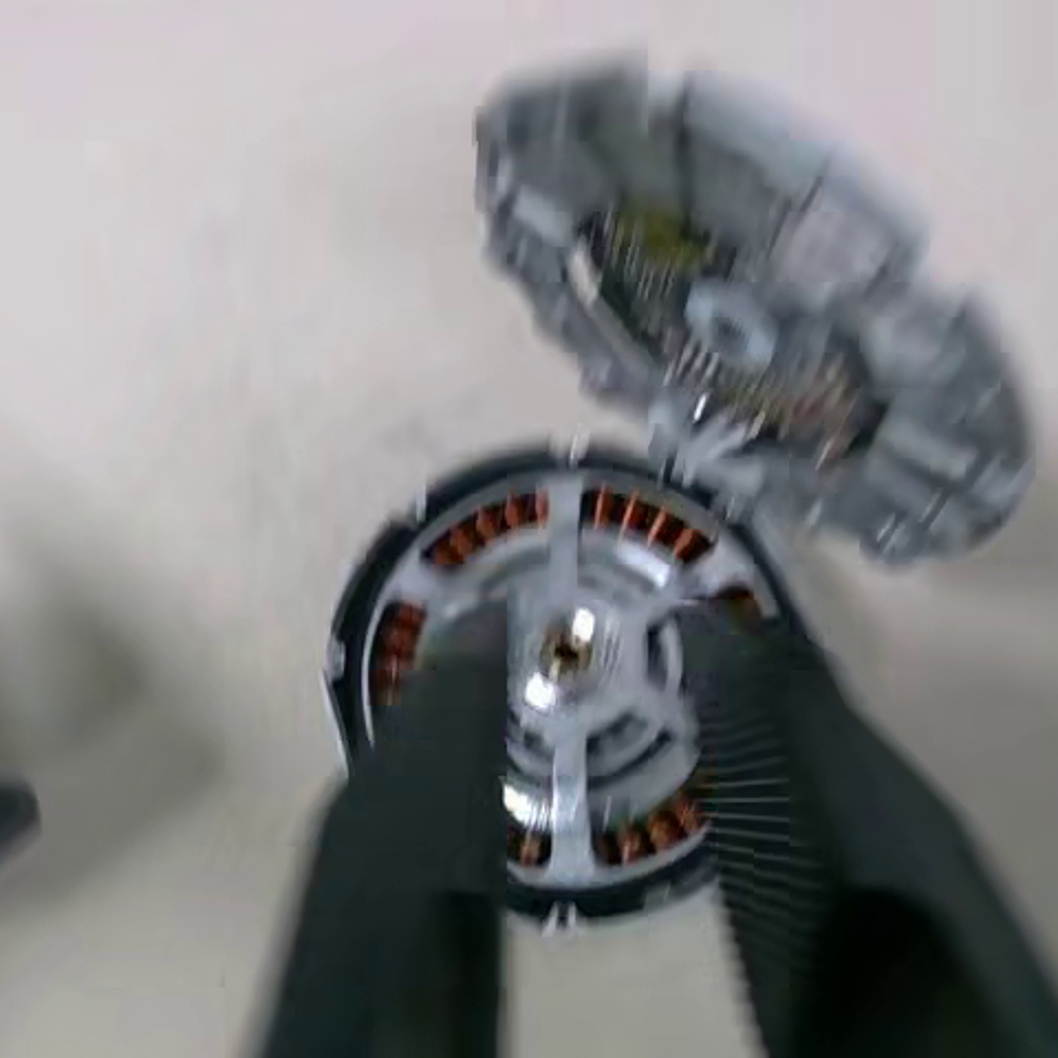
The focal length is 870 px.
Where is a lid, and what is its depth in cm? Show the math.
Pixel: (719, 270)
Opposite edges: (523, 82), (987, 534)
Size in pixels = sqrt((987 - 523)^2 + (534 - 82)^2) = 648 px
Real size: about 8.8 cm
Distance = focal length * real size / size in pixels = 870 * 8.8 / 648 = 11.8 cm
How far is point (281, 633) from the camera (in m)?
0.197
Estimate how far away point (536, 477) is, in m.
0.175
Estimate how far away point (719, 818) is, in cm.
8.3
